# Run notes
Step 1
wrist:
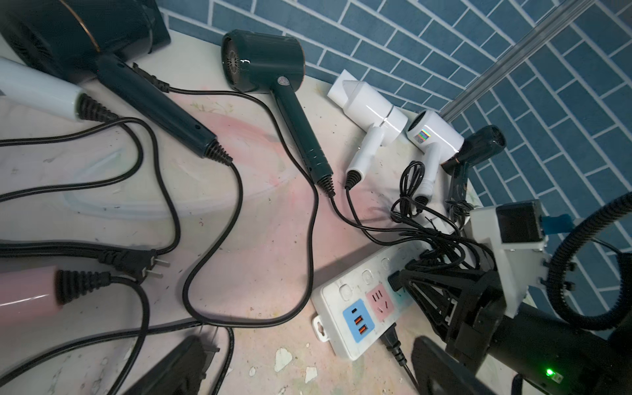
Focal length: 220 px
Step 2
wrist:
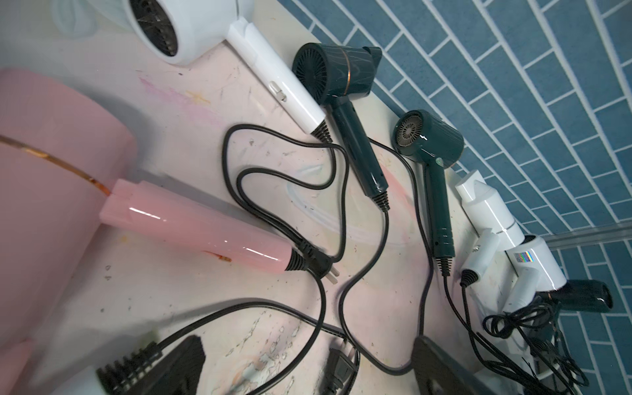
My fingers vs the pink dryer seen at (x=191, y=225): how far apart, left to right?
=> 82mm left.
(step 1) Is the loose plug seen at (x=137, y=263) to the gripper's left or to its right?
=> Left, judging by the image.
